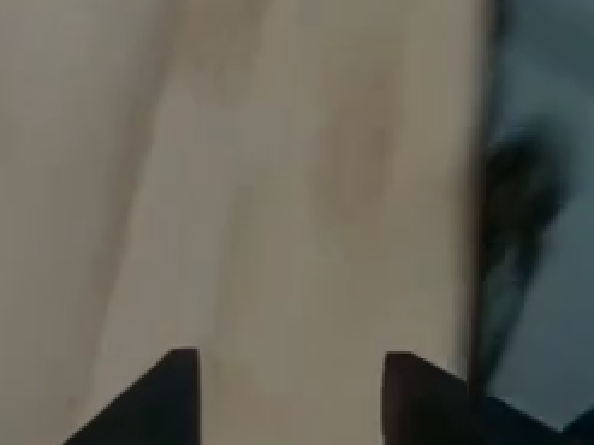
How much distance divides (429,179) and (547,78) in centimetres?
13.1

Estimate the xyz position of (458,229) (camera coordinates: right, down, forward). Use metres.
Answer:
(0.090, 0.005, 0.455)

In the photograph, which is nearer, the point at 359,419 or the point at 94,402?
the point at 94,402

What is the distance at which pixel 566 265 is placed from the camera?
43.6 cm

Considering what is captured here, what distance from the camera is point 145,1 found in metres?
0.389

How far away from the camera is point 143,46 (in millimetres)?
381

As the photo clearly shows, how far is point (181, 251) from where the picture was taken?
359mm

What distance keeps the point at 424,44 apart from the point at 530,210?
0.123 metres

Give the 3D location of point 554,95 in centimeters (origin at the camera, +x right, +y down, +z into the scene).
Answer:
(16.2, -8.1, 51.9)

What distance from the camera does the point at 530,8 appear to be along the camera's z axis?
1.797ft

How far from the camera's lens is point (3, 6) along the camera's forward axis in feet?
1.141

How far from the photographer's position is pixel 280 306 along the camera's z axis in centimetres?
37.8

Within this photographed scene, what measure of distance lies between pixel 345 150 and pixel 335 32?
2.82 inches

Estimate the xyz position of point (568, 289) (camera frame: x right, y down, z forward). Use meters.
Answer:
(0.145, 0.037, 0.436)

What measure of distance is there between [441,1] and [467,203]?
0.133 metres

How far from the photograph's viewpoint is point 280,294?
38.0cm

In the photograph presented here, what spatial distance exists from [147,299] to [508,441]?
28.0cm

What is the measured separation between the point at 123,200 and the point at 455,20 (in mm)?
263

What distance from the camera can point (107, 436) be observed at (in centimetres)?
7.5
